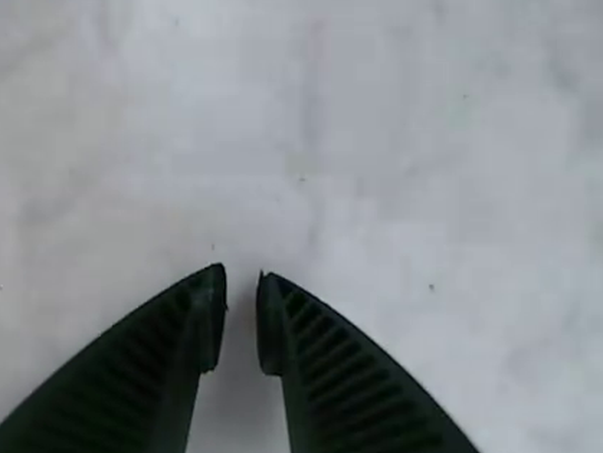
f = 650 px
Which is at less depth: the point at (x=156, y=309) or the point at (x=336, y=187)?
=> point at (x=156, y=309)
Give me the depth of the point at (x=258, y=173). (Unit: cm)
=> 15.9
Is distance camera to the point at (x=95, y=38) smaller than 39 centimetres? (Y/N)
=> Y
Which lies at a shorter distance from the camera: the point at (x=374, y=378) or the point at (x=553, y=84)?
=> point at (x=374, y=378)
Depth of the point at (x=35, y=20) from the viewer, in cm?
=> 16.0
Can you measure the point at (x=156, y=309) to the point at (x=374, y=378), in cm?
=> 4.3
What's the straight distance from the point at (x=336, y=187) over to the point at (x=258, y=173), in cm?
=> 1.9
